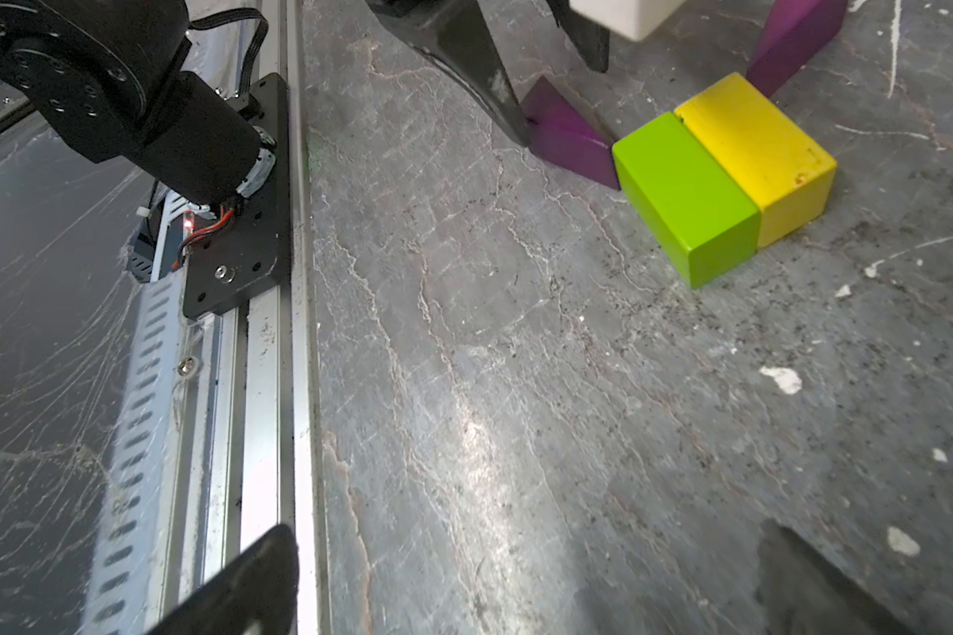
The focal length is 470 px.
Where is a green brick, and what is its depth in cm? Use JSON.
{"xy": [701, 218], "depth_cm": 16.8}
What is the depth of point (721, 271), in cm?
18.6
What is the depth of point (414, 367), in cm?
21.7
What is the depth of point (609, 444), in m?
0.173
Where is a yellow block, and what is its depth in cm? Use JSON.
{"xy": [757, 143], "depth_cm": 17.4}
